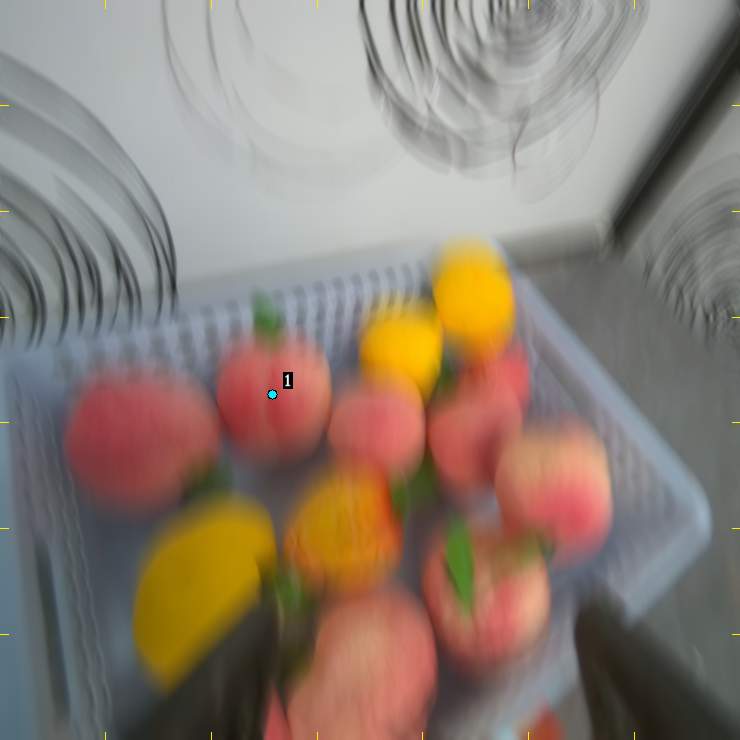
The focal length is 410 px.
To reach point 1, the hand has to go left.
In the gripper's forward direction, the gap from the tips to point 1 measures 153 mm.
